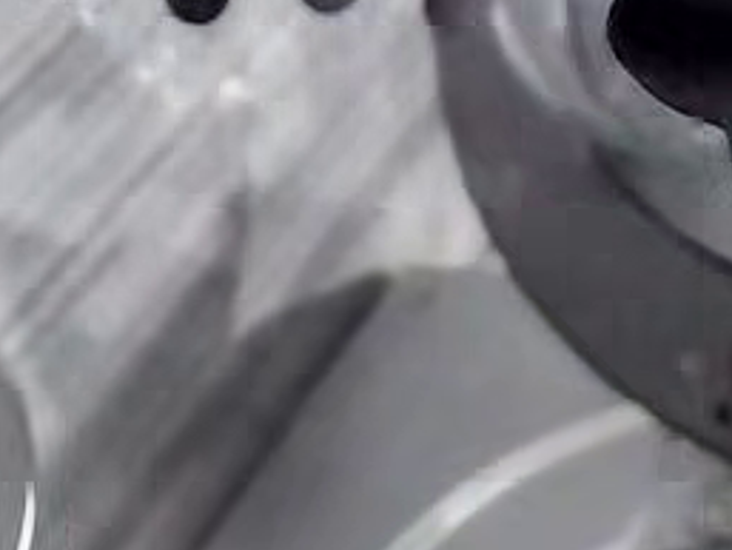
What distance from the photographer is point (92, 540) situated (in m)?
0.62

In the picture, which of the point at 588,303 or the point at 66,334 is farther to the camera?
the point at 66,334

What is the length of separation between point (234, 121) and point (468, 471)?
31.7 centimetres

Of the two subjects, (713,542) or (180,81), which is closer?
(713,542)

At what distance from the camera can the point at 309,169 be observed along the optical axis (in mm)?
693

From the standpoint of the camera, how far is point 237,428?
26.46 inches

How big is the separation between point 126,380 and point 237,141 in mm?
200

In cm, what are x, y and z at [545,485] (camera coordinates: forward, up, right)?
(46.8, -10.6, 8.9)

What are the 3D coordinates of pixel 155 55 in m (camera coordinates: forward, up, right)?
(0.619, 0.164, -0.159)

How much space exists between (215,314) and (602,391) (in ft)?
0.99

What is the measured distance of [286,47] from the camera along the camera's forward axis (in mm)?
677

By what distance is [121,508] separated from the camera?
627 millimetres

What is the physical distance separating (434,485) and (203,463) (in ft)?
0.71

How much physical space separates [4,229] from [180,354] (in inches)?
6.30

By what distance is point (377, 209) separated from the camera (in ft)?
2.40

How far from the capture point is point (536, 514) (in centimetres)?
46.1

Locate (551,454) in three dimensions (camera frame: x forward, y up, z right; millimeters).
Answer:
(475, -92, 94)

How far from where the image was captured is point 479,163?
472mm

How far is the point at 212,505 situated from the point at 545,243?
359 millimetres

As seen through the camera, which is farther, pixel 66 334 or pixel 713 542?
pixel 66 334

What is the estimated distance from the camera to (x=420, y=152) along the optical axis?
750 mm
